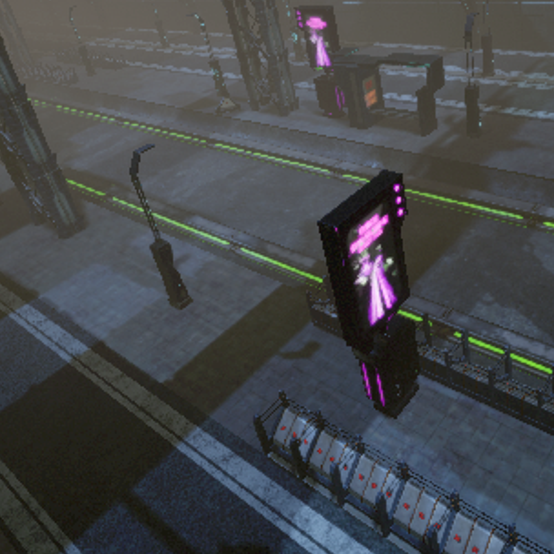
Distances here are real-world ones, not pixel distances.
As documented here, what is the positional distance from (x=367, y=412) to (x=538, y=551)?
536 cm

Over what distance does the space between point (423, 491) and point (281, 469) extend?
366 centimetres

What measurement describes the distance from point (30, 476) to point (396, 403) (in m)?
9.40

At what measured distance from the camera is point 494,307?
61.0 feet

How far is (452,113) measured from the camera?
28.4 m

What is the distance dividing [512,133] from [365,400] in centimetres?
1607

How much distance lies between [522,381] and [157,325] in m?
11.5

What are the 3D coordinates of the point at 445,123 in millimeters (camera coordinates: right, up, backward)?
(8554, 7776, -27723)

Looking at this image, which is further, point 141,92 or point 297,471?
point 141,92

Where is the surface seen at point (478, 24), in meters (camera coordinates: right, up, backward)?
(13.14, 16.42, -34.47)

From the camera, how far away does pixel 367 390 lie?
14.9 m

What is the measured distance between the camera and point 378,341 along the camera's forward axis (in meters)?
14.0

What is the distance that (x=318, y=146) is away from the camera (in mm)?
30087

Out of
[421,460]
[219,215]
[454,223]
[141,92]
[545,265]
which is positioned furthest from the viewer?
[141,92]

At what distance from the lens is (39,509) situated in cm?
1597

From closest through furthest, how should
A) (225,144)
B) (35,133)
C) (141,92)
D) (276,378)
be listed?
(276,378)
(35,133)
(225,144)
(141,92)

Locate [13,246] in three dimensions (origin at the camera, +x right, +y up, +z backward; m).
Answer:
(-11.14, 1.60, -27.34)

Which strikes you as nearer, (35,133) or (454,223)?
(454,223)

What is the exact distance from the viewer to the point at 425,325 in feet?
52.1

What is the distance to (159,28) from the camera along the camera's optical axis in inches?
2050

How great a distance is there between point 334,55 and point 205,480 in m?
20.9

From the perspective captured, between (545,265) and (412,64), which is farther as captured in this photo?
(412,64)

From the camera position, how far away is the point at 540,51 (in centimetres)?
3285
